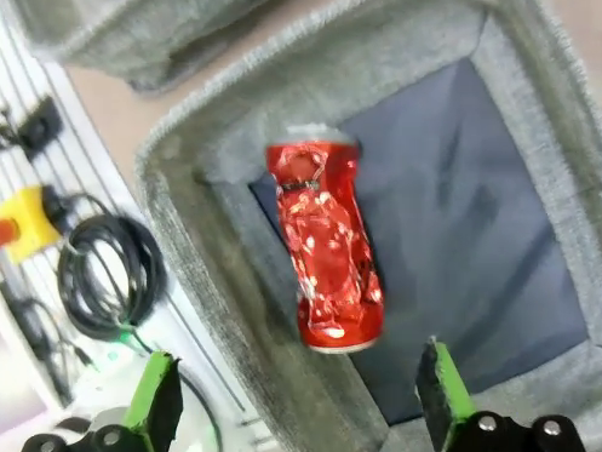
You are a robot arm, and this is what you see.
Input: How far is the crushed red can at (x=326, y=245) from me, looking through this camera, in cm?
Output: 23.9 cm.
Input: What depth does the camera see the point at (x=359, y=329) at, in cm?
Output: 24.2 cm.
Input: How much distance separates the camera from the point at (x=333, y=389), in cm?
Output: 29.2 cm.
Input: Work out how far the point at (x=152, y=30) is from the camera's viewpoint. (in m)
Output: 0.200 m.
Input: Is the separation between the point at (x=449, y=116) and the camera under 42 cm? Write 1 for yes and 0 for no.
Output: 1
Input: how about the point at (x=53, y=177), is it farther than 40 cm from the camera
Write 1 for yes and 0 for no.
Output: 1
